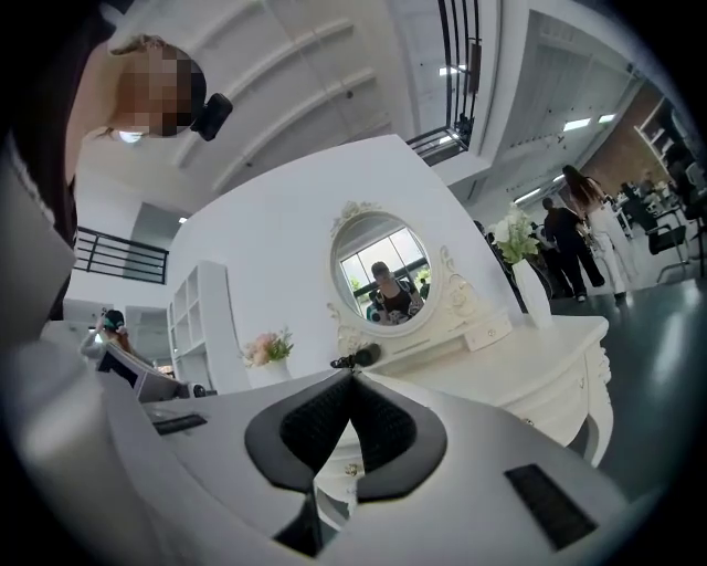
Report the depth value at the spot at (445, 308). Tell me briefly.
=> Depth: 62.8 cm.
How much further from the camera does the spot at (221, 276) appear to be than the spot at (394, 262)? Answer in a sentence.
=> The gap is 42.7 cm.
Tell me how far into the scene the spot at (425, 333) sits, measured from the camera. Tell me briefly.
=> Estimated at 64.2 cm.
